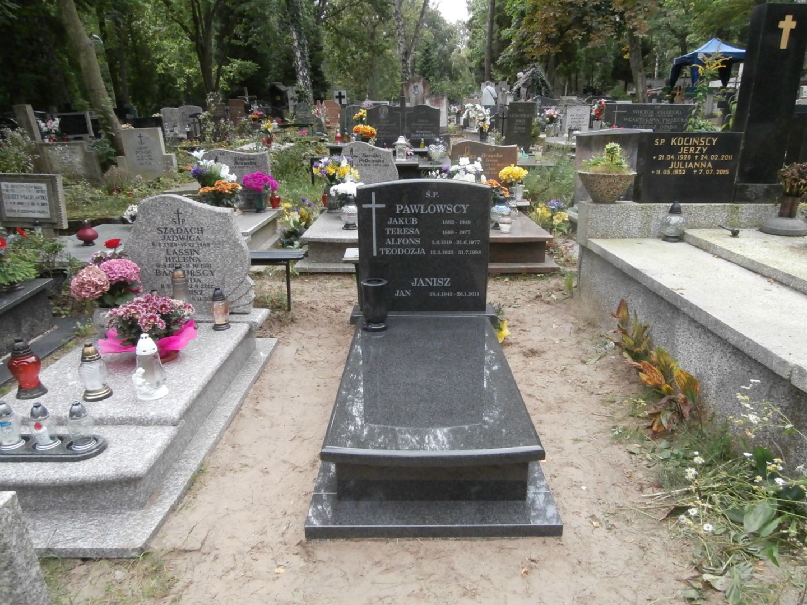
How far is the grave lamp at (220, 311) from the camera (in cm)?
359.7
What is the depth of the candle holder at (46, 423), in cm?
230.8
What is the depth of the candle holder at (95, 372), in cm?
248.4
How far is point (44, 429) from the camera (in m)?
2.253
